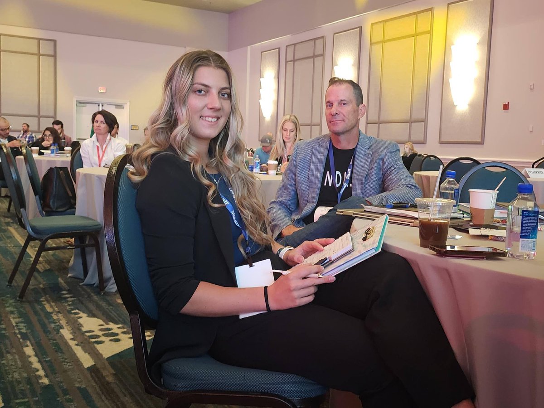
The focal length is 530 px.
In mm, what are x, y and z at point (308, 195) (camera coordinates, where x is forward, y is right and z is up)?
(2963, 202, 47)

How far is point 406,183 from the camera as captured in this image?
9.37 feet

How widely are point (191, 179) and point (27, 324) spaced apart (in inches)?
89.4

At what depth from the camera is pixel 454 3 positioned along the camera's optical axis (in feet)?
29.3

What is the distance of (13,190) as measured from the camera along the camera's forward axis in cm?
366

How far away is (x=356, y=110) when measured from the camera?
3.08m

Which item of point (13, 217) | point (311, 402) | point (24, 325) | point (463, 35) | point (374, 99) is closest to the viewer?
point (311, 402)

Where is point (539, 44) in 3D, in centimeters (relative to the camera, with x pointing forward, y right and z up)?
(786, 397, 238)

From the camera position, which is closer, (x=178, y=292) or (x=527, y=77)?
(x=178, y=292)

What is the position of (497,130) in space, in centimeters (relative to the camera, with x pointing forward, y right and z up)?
(841, 360, 116)

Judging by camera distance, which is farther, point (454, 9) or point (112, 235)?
point (454, 9)

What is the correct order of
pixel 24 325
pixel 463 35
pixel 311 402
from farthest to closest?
pixel 463 35
pixel 24 325
pixel 311 402

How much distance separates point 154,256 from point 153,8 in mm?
14690

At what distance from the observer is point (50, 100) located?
13438 millimetres

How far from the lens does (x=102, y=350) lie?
276 centimetres

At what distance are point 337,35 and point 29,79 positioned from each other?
768cm

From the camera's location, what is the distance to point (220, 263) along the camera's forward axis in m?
1.40

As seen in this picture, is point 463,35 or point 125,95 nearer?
point 463,35

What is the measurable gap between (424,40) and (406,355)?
9.26 meters

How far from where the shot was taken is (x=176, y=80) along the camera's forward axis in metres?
1.55

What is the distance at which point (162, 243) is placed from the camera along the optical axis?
129 cm

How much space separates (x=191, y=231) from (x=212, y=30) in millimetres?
14997

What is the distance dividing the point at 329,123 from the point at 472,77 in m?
6.61
